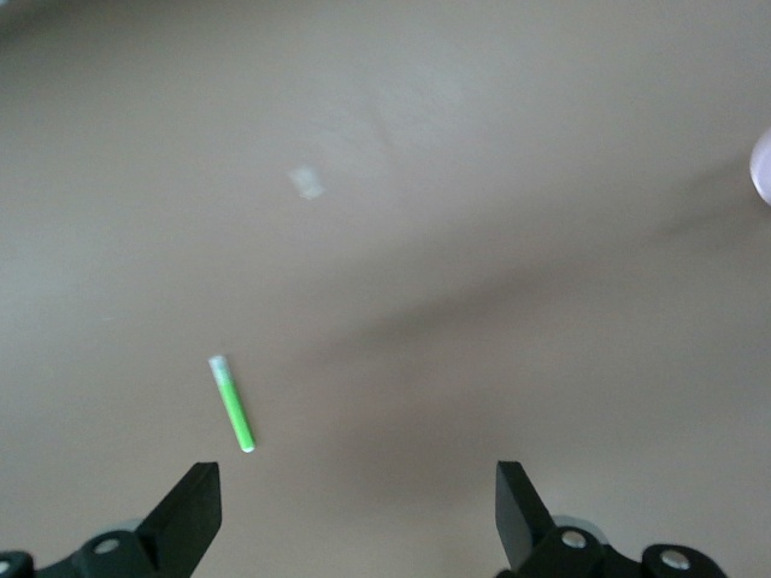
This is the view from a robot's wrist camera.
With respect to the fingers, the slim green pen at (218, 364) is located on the left.
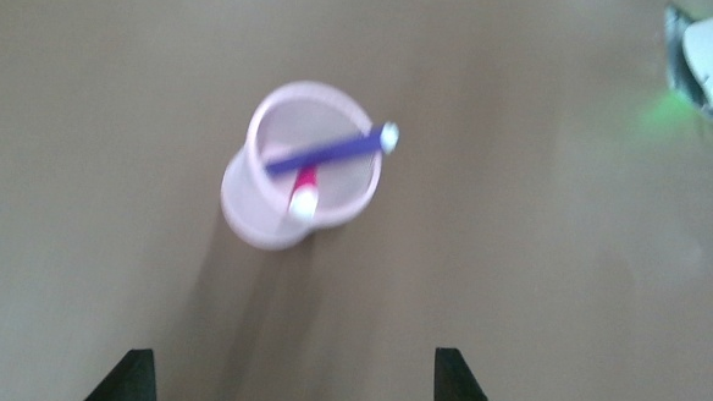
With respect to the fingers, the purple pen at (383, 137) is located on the right.
